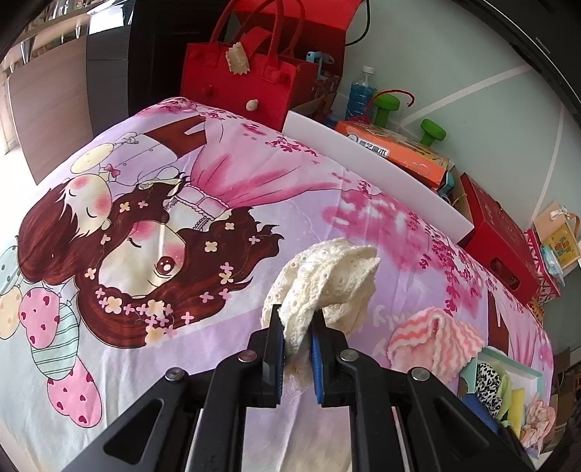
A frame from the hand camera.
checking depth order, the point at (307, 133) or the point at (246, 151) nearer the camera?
The point at (246, 151)
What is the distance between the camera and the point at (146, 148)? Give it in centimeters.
25.5 centimeters
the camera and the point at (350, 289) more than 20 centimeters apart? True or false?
False
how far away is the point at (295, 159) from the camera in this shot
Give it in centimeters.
34.3 centimeters
